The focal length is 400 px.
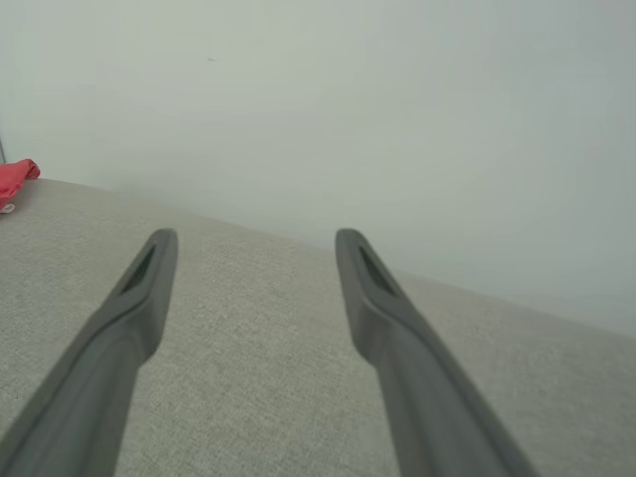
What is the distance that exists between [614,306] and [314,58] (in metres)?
0.43

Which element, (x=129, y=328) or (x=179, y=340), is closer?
(x=129, y=328)

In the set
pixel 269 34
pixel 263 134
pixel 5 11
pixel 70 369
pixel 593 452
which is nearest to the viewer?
pixel 70 369

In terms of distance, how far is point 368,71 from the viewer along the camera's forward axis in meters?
0.47

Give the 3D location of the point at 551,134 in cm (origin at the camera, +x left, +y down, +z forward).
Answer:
(-23.0, -10.4, 42.7)

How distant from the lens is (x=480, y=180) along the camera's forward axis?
468mm

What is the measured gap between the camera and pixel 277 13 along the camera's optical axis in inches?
18.73

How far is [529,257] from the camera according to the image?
1.582ft

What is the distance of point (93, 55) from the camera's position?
60.9cm

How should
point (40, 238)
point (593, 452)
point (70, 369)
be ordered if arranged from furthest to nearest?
point (40, 238) > point (593, 452) > point (70, 369)

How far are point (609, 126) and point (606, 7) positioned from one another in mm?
106

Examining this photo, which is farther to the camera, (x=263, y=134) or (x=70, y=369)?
(x=263, y=134)

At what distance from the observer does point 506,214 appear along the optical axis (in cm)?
47.3

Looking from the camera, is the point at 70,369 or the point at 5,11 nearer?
the point at 70,369

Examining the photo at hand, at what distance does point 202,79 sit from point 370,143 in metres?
0.26

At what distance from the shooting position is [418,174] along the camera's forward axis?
0.49 m

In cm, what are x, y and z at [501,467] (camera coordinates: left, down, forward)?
(-2.5, 3.2, 6.1)

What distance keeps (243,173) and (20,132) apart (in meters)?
0.59

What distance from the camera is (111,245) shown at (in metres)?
0.35

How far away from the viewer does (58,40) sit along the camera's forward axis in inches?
24.62

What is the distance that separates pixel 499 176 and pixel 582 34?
0.485 feet

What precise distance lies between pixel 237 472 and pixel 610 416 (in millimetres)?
204

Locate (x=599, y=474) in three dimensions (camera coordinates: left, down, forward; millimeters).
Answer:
(-131, 111, 207)
